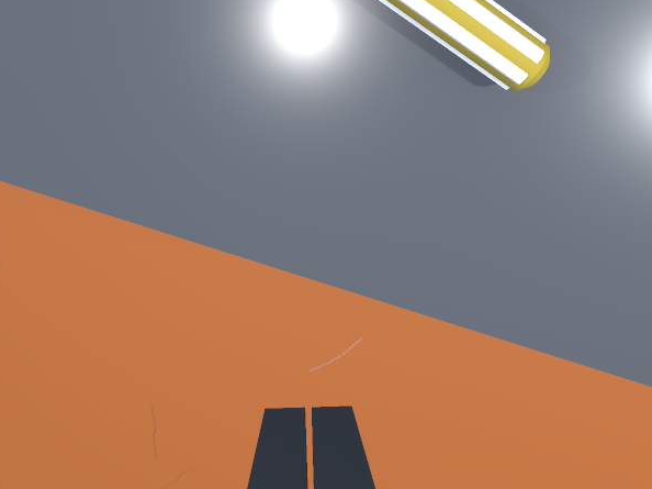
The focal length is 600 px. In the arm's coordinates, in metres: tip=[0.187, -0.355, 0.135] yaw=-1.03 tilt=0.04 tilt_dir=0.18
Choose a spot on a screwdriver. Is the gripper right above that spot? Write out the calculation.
Screwdriver: at (460, 19)
Spot straight below the gripper: (298, 236)
Offset right in the image ~ 0.051 m
Offset up in the image ~ 0.074 m
Image right, in the arm's axes = (cos(yaw), sin(yaw)) = (cos(-1.03), sin(-1.03)) = (0.515, -0.857)
Image up, in the arm's axes = (-sin(yaw), cos(yaw)) = (0.857, 0.515)
Move = offset right * image right + offset up * image up = 0.051 * (0.515, -0.857) + 0.074 * (0.857, 0.515) = (0.090, -0.006) m
Target = tip + move = (0.187, -0.355) + (0.090, -0.006) = (0.277, -0.361) m
Length of the move = sqrt(0.090**2 + (-0.006)**2) = 0.090 m
Lined up (within 0.02 m)? 0.090 >= 0.02, so no
